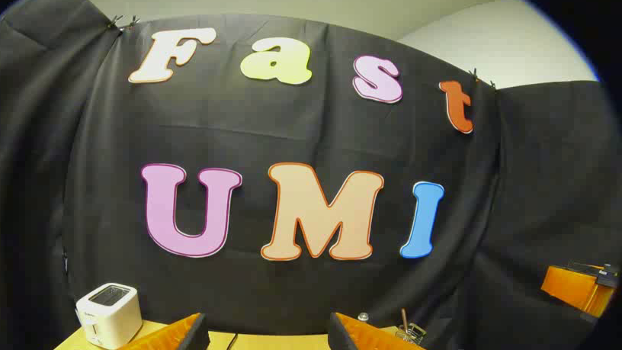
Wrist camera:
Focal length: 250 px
Prompt: Quick one: depth of the surface at (297, 184) in cm?
Response: 69.1cm

Prompt: Quick one: depth of the surface at (388, 325) in cm?
Response: 68.7cm

Prompt: Quick one: depth of the surface at (272, 298) in cm?
Response: 63.4cm

Prompt: Quick one: depth of the surface at (147, 103) in cm?
Response: 64.2cm

Prompt: Quick one: depth of the surface at (332, 124) in cm?
Response: 75.1cm

